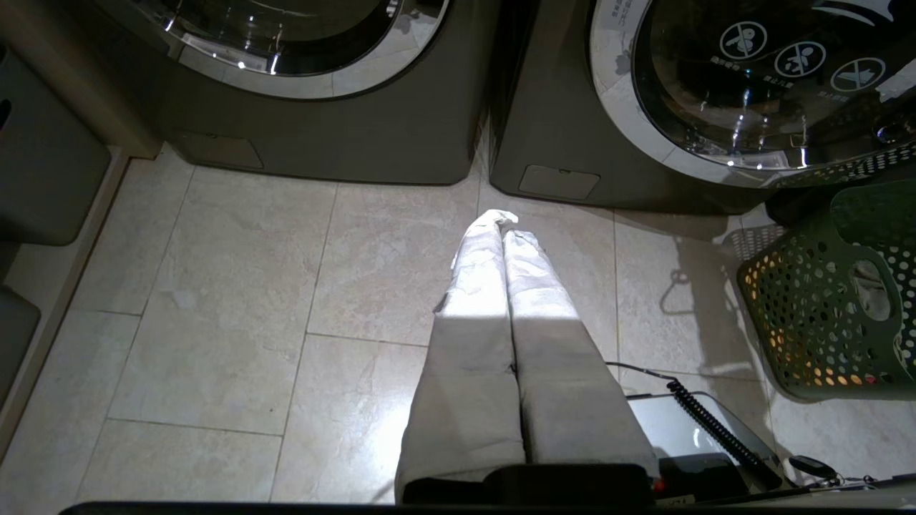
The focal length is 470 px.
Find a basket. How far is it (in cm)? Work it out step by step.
Position in the image: (822, 315)
Edge pixels: (826, 203), (826, 398)
Apparent span = 398 - 203 = 195 px
True span: about 38.5 cm
Distance = focal length * true span / apparent span = 470 * 38.5 / 195 = 92.8 cm
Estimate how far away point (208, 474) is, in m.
0.888
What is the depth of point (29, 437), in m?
0.893
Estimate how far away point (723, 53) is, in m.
0.705
